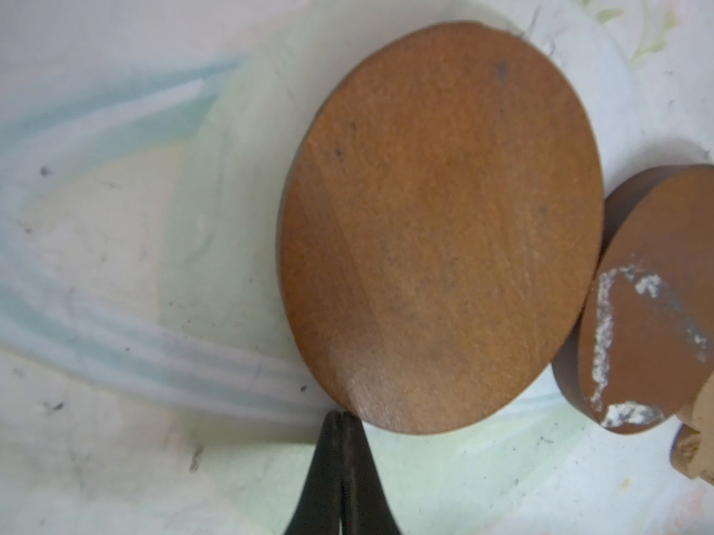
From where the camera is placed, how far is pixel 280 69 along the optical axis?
71 mm

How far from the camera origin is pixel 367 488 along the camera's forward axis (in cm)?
6.6

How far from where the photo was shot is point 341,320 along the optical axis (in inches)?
3.15

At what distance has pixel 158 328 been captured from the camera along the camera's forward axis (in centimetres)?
7.4

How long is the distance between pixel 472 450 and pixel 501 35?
13.2 cm

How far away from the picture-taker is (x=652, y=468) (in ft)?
0.586

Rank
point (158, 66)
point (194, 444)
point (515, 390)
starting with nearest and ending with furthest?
1. point (158, 66)
2. point (194, 444)
3. point (515, 390)

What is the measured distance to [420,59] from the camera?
7.3 cm

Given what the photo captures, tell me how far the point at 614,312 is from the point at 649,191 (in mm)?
42

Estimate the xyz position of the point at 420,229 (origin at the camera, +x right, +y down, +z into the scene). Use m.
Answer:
(0.016, -0.010, 0.081)

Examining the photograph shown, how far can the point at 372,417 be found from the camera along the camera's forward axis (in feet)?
0.298

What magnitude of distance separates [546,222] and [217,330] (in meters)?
0.101

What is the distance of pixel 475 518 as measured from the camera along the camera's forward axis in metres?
0.133

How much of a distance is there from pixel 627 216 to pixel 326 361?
0.115 metres

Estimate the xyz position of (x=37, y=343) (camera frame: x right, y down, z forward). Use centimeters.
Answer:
(-7.3, 1.6, 6.5)

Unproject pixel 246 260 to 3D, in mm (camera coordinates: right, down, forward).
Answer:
(-29, -2, 78)

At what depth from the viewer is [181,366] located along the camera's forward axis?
0.078 meters

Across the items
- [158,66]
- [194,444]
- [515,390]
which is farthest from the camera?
[515,390]

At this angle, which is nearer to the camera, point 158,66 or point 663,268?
point 158,66

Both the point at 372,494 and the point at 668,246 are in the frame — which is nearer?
the point at 372,494

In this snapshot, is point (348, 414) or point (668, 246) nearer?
point (348, 414)

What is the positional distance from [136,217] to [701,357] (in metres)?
0.229

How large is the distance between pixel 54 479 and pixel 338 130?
0.349 ft
